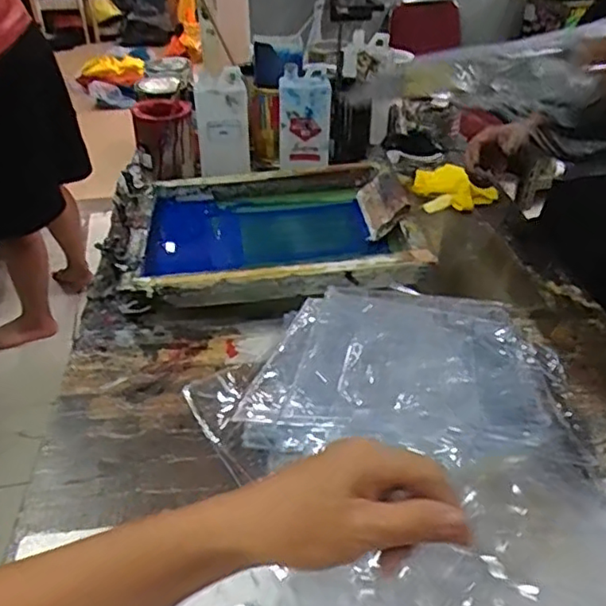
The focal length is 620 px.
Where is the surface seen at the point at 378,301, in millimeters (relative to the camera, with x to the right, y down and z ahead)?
(104, -2, 854)

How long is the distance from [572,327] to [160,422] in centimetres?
58.2

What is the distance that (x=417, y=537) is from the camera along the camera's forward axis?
329mm

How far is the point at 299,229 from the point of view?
3.572 ft

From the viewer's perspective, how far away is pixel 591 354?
2.747ft

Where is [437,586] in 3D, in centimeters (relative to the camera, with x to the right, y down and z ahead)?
(11.4, 23.9, 52.6)

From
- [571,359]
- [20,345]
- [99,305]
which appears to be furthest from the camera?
[20,345]

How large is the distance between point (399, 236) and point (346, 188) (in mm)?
263

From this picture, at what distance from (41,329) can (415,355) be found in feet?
6.19

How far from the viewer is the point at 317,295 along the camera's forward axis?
86.6cm

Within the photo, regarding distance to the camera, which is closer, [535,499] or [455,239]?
[535,499]

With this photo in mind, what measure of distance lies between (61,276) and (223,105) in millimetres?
1526

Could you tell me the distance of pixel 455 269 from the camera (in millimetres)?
1201

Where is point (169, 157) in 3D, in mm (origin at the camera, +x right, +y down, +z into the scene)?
(-268, -294, 1254)

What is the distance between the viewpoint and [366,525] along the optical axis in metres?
0.32

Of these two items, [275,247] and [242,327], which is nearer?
[242,327]

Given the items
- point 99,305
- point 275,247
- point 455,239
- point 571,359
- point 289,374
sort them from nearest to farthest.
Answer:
point 289,374, point 571,359, point 99,305, point 275,247, point 455,239

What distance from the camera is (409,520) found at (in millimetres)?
326

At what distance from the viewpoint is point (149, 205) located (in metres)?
1.15

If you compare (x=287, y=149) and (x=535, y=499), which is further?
(x=287, y=149)

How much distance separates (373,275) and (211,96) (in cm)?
51.5

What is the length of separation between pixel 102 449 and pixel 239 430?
156 mm

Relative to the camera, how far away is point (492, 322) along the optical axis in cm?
82.2
